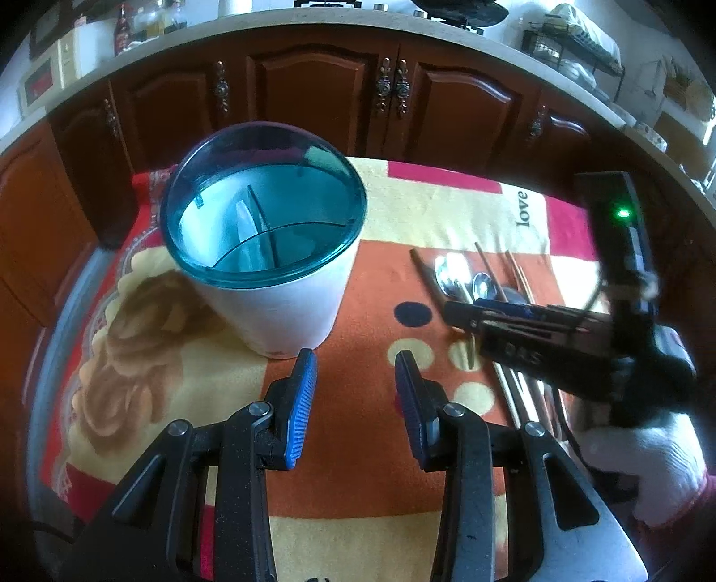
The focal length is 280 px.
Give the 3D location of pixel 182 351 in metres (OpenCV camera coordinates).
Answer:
(-0.149, 0.051, 0.204)

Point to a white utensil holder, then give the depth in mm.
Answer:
[268,278], 118 mm

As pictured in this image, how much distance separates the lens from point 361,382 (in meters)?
0.208

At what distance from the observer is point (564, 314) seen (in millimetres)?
154

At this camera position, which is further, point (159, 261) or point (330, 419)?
point (159, 261)

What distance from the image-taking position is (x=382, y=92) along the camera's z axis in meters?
0.531

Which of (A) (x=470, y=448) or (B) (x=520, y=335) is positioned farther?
(B) (x=520, y=335)

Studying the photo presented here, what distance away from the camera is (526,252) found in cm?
31.4

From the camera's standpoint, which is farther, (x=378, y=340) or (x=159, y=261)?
(x=159, y=261)

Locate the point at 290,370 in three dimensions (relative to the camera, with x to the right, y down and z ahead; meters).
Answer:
(-0.050, 0.061, 0.209)

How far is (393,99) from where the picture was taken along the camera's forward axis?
54.6cm

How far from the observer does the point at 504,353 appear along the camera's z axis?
11.8 centimetres

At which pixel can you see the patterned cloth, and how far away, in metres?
(371, 501), 0.152 metres

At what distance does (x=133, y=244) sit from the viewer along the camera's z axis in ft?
0.920

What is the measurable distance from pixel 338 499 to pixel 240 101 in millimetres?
774

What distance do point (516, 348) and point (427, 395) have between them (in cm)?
5.8

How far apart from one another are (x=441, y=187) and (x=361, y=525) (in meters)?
0.353

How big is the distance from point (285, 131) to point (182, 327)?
188 millimetres

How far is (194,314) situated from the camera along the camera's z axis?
0.227 meters
